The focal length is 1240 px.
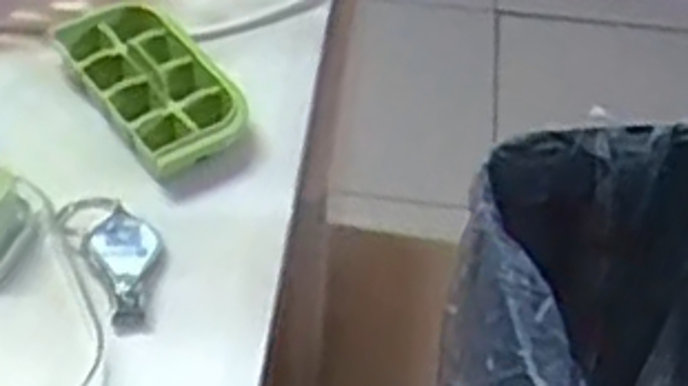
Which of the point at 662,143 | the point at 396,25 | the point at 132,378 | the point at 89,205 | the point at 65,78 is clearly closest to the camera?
the point at 132,378

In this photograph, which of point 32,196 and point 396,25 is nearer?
point 32,196

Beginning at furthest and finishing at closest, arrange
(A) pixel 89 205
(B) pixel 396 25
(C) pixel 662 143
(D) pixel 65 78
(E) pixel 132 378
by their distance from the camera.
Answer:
(B) pixel 396 25, (C) pixel 662 143, (D) pixel 65 78, (A) pixel 89 205, (E) pixel 132 378

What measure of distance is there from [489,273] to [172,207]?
246 millimetres

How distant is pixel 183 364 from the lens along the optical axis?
50.1 centimetres

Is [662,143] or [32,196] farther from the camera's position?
[662,143]

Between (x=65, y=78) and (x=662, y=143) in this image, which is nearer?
(x=65, y=78)

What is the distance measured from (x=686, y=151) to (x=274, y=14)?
0.31 m

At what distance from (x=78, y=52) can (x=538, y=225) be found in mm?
361

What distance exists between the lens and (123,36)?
0.62 metres

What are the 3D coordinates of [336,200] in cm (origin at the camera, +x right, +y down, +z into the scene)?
(-0.8, 0.7, 116.1)

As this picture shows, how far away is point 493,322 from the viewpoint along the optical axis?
0.73 meters

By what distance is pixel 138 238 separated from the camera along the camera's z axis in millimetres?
539

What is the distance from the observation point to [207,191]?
57.1 centimetres

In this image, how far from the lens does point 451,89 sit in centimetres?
151.4

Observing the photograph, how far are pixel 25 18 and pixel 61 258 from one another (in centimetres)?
17.5

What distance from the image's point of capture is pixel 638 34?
4.812 feet

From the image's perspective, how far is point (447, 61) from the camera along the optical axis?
148.4cm

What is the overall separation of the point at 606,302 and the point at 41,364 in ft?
1.64

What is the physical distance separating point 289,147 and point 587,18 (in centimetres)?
93.0

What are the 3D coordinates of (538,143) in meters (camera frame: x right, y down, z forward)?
(0.124, -0.033, 0.807)

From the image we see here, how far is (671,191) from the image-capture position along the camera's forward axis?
842mm

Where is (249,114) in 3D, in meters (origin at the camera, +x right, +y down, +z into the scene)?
(-0.046, -0.038, 0.602)
